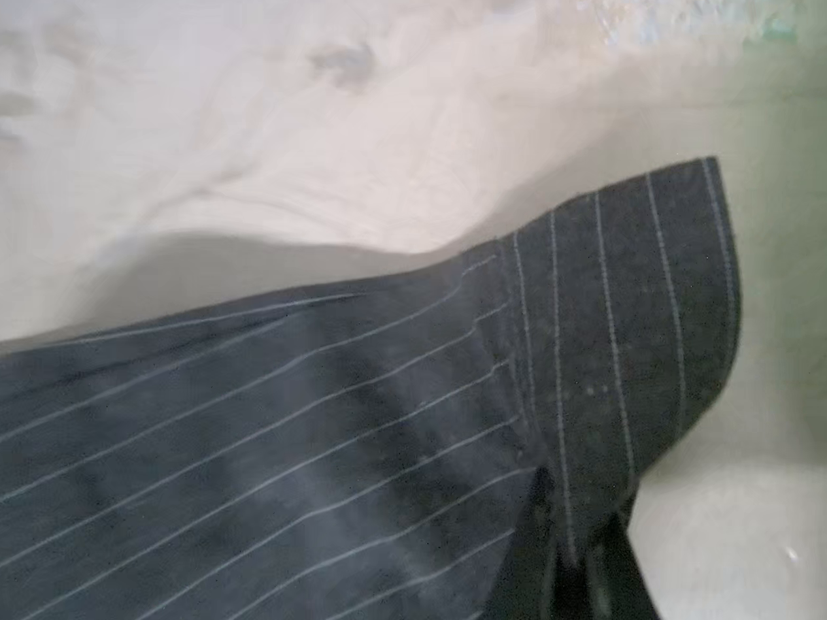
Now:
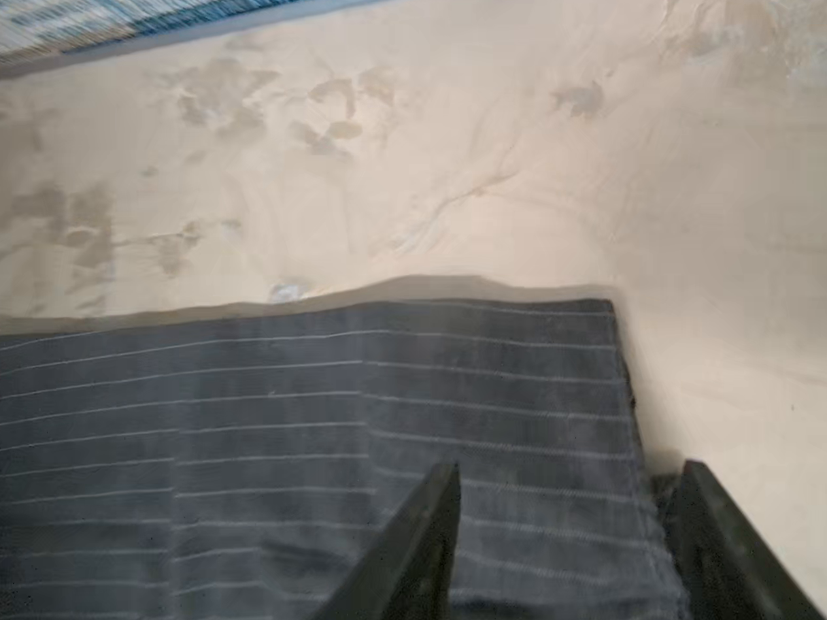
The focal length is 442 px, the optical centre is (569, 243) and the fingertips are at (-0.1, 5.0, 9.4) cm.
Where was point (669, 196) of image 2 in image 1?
[456, 196]
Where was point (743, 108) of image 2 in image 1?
[551, 82]
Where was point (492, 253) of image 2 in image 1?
[220, 280]
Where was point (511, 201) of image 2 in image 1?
[248, 206]
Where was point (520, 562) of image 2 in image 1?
out of view
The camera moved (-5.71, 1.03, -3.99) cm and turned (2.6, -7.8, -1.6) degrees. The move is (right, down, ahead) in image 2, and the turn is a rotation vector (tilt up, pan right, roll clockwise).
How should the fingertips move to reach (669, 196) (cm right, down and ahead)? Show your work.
Same point in image 1: (456, 196)
Lens distortion: small
Corrected for the turn = (456, 196) rotated by (-2.6, 7.8, 1.6) degrees = (520, 215)
Shift in x = 520 - 669 = -149 px
Pixels from centre = 520 - 569 = -49 px
Depth = (focal length * move right - pixels from centre * move ahead) / shift = (442 * (-5.71) - (-49) * (-3.99)) / (-149) = (-2523.82 - 195.51) / (-149) = -2719.33 / (-149) = 18.3 cm
Right of the camera ≈ 4.1 cm
Down from the camera ≈ -1.8 cm
Offset = (right, down, depth) - fingertips = (4.1, -1.8, 18.3) - (-0.1, 5.0, 9.4) = (4.2, -6.8, 8.9) cm
Between the fingers? no
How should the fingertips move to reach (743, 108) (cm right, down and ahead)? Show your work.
Same point in image 1: (551, 82)
Lens distortion: small
Corrected for the turn = (551, 82) rotated by (-2.6, 7.8, 1.6) degrees = (615, 104)
Shift in x = 615 - 743 = -128 px
Pixels from centre = 615 - 569 = 46 px
Depth = (focal length * move right - pixels from centre * move ahead) / shift = (442 * (-5.71) - 46 * (-3.99)) / (-128) = (-2523.82 - (-183.54)) / (-128) = -2340.28 / (-128) = 18.3 cm
Right of the camera ≈ 7.2 cm
Down from the camera ≈ -5.2 cm
Offset = (right, down, depth) - fingertips = (7.2, -5.2, 18.3) - (-0.1, 5.0, 9.4) = (7.3, -10.2, 8.9) cm
Between the fingers? no
